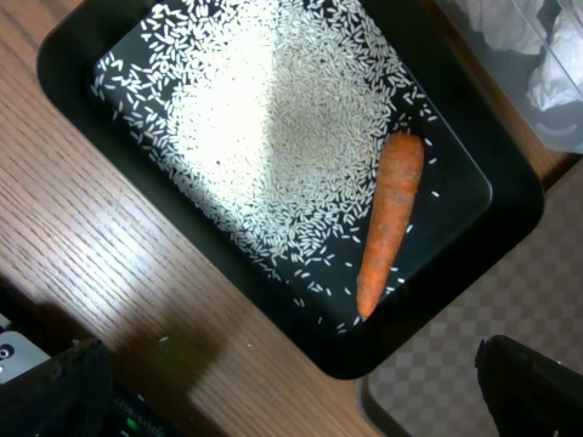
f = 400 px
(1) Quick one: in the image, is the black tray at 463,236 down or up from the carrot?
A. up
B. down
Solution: B. down
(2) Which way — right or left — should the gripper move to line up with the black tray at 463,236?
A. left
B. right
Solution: B. right
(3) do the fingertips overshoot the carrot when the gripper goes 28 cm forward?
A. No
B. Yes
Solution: B. Yes
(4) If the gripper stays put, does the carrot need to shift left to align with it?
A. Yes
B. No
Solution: A. Yes
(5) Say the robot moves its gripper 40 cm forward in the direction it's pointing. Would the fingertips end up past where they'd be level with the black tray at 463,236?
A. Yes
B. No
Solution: A. Yes
